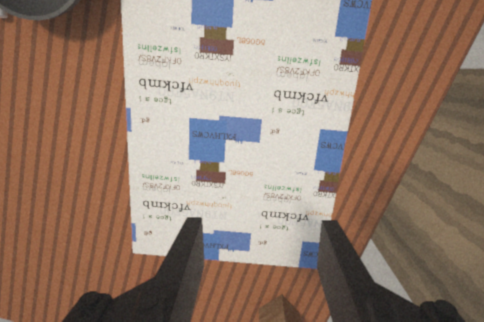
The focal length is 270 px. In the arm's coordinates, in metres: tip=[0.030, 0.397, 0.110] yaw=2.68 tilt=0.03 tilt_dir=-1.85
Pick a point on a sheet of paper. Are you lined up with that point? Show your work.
Sheet of paper: at (240, 100)
Going straight down, the gripper lands at: (258, 141)
Error right in the picture ≈ -0.018 m
Error up in the picture ≈ 0.039 m
Picture right, in the arm's axes = (cos(yaw), sin(yaw)) = (cos(2.68), sin(2.68)) = (-0.895, 0.445)
Picture up, in the arm's axes = (-sin(yaw), cos(yaw)) = (-0.445, -0.895)
Move = error right * picture right + error up * picture up = -0.018 * (-0.895, 0.445) + 0.039 * (-0.445, -0.895) = (-0.001, -0.043) m
New position = tip + move = (0.030, 0.397) + (-0.001, -0.043) = (0.029, 0.354) m
Length of the move = sqrt((-0.001)^2 + (-0.043)^2) = 0.043 m
Lined up (within 0.02 m)? 0.043 >= 0.02, so no
